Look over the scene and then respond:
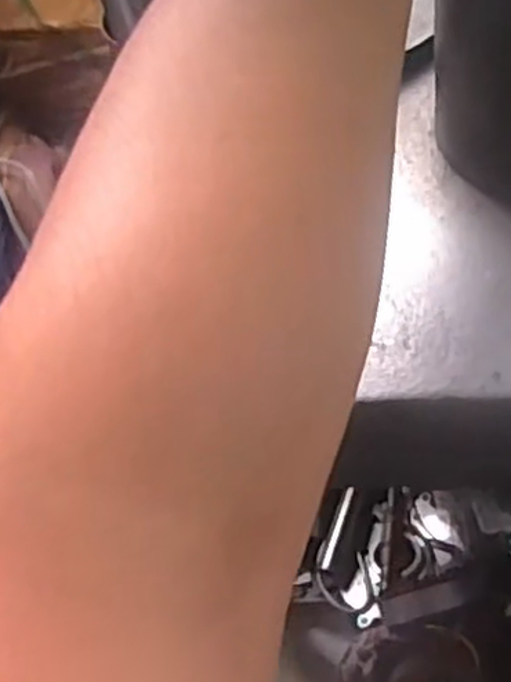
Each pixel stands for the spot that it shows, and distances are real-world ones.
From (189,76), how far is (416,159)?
0.39m

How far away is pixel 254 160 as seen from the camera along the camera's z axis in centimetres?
20.2

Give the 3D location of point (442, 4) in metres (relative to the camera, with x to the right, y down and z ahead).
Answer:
(0.105, -0.188, 0.491)

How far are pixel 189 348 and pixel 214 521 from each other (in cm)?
3.5

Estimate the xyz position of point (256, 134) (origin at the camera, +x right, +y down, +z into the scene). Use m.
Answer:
(0.001, -0.047, 0.205)

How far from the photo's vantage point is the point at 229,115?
20.8 centimetres

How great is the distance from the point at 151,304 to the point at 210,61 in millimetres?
71

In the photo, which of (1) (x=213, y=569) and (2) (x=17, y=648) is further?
(1) (x=213, y=569)

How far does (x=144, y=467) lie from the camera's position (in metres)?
0.17

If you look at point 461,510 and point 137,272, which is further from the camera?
point 461,510

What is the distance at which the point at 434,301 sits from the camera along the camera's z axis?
528 mm

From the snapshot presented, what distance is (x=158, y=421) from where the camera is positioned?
6.96 inches

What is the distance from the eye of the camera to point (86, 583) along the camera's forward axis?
0.17m

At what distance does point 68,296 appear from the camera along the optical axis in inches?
7.18

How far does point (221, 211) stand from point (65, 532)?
72mm

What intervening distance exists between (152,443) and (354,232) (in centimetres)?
8.4

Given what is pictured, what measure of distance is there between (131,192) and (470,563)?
28.14 inches

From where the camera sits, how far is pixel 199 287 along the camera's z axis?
0.19 meters

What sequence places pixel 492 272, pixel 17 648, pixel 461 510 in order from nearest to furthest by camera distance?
pixel 17 648 → pixel 492 272 → pixel 461 510

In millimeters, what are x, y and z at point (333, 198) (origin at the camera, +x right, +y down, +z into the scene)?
(19, -35, 218)

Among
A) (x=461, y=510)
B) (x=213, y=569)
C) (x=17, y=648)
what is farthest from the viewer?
(x=461, y=510)

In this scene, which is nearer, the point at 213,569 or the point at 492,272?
the point at 213,569

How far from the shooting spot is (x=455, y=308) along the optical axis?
1.715 feet
